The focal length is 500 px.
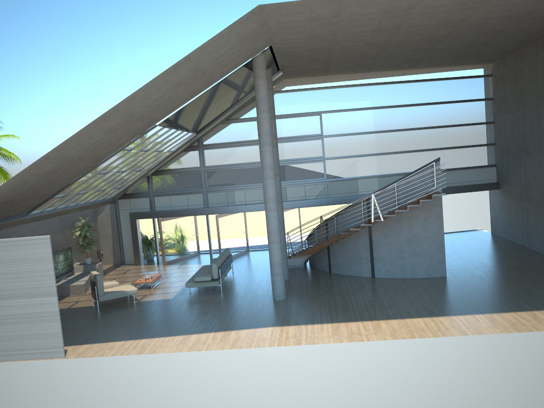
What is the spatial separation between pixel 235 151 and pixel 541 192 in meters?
11.3

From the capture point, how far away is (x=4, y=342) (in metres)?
11.2

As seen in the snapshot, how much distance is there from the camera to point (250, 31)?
1133cm

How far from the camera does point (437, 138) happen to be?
20.4m

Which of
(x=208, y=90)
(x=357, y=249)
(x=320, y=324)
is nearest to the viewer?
(x=320, y=324)

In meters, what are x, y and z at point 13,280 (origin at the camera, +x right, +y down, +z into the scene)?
(-5.71, 1.68, 11.05)

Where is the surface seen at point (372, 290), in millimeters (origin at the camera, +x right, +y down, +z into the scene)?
(2918, 2494, 14395)

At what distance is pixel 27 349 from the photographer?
11.2 m

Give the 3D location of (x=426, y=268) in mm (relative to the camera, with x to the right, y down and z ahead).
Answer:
(4727, 1963, 15176)

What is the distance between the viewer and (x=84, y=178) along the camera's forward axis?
14.7 meters

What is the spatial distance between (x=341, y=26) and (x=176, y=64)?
439cm

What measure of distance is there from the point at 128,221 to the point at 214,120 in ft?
20.9

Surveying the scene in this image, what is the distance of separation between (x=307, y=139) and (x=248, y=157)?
2499 millimetres

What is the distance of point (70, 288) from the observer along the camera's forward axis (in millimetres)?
16998

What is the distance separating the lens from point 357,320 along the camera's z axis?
11.9m

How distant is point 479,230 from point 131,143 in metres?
16.3

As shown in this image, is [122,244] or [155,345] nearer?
[155,345]

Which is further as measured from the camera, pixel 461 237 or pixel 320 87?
pixel 461 237

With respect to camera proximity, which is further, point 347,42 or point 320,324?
point 347,42

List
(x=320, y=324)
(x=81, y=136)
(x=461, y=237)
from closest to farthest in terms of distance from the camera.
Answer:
(x=81, y=136), (x=320, y=324), (x=461, y=237)

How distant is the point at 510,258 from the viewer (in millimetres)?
16811

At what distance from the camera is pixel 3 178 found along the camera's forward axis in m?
23.6

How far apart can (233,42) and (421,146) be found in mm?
11520
